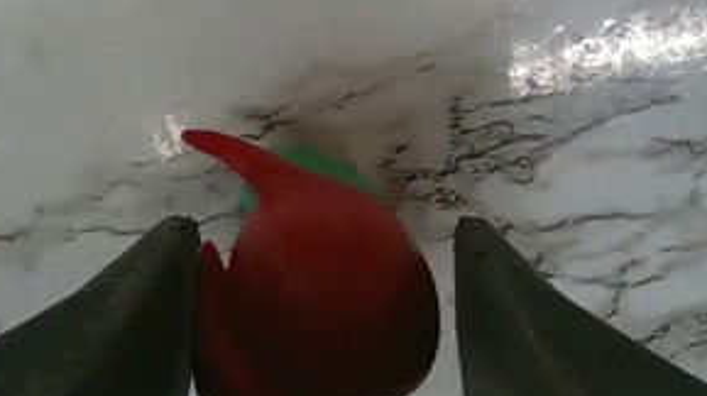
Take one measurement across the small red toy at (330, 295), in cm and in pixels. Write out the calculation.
Real size: about 3.5 cm
Edges: (200, 302), (437, 290)
Size in the image = sqrt((437 - 200)^2 + (302 - 290)^2) = 237 px
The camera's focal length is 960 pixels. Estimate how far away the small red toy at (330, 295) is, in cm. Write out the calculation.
Depth = focal length * real size / size in the image = 960 * 3.5 / 237 = 14.2 cm
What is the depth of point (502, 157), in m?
0.171
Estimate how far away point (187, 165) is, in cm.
17.2
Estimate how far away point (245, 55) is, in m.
0.165
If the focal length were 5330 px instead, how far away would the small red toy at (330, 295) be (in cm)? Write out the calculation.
Depth = focal length * real size / size in the image = 5330 * 3.5 / 237 = 78.7 cm
